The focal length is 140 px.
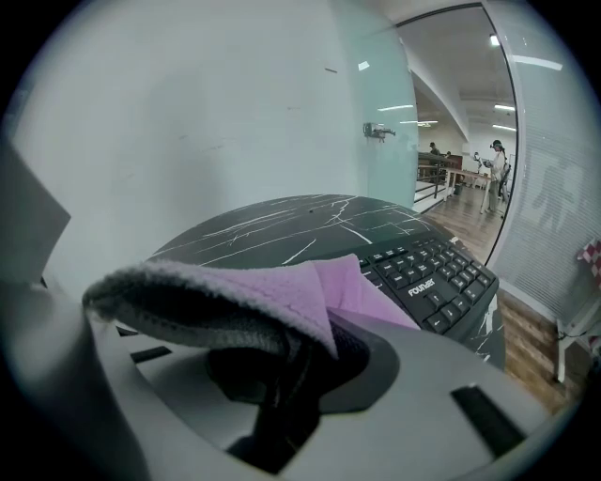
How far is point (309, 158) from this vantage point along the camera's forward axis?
0.67 metres

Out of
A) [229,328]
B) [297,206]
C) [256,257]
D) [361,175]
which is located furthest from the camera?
[361,175]

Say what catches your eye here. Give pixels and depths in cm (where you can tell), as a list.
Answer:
- glass wall (281, 123)
- cloth (281, 291)
- keyboard (431, 273): 12.6 cm

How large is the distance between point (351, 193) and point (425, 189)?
296.9cm

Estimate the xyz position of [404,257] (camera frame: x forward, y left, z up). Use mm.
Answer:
(154, -125, -24)

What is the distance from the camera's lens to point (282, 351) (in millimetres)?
71

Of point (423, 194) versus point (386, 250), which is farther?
point (423, 194)

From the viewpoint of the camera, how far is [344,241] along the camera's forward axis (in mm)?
253

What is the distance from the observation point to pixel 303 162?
665 mm

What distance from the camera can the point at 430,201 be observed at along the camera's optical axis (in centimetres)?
228.9

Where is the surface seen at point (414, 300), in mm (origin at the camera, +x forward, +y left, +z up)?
(107, -104, -58)

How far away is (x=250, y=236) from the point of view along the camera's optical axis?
32.4cm

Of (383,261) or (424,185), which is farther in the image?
(424,185)

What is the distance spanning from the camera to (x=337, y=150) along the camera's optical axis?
28.25 inches

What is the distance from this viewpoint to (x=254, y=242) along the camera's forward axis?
11.43 inches

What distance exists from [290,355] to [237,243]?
0.891 ft

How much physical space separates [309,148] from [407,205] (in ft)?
3.52

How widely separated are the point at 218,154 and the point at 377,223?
63.2 cm
